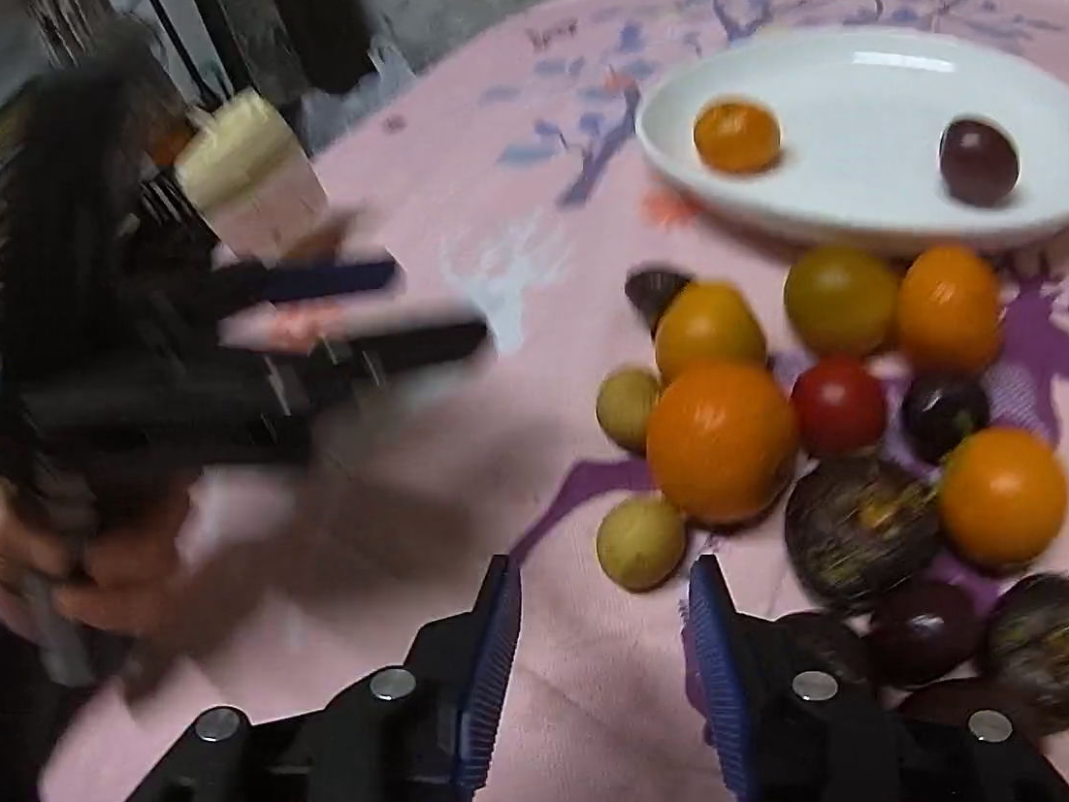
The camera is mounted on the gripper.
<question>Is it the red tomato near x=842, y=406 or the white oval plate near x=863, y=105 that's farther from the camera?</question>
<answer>That's the white oval plate.</answer>
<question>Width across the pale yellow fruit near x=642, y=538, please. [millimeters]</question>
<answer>That'd be about 26 millimeters.</answer>
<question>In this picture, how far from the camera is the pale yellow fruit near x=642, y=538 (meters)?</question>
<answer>The depth is 0.160 meters.</answer>
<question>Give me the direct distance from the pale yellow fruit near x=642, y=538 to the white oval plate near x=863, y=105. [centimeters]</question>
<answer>Approximately 29.9 centimeters.</answer>
